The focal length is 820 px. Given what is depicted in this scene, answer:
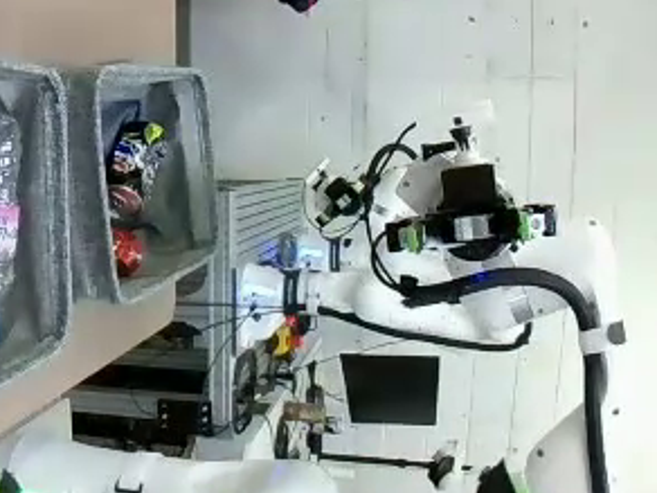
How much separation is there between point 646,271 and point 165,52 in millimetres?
3052

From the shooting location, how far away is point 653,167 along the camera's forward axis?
138.43 inches

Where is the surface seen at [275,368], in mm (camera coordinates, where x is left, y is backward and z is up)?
(150, -2364, -354)

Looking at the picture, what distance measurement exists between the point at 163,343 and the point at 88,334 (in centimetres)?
148.7

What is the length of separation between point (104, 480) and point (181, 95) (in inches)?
17.98

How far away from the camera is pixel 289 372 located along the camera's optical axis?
2.469m

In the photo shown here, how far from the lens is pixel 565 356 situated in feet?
11.881

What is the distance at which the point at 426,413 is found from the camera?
9.675 feet

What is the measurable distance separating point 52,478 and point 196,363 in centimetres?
127.9

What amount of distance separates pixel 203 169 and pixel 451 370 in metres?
2.945

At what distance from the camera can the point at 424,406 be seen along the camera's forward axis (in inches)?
115.83

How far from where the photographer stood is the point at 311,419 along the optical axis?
2.577 metres

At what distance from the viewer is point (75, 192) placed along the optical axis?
686 mm

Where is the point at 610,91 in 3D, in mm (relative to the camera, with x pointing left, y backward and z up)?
(-1286, -3509, 696)

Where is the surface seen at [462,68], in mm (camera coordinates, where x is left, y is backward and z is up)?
(-613, -3592, 793)

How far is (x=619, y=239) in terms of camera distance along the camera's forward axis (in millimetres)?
3560

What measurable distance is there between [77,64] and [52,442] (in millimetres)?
470

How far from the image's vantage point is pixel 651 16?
11.255 ft
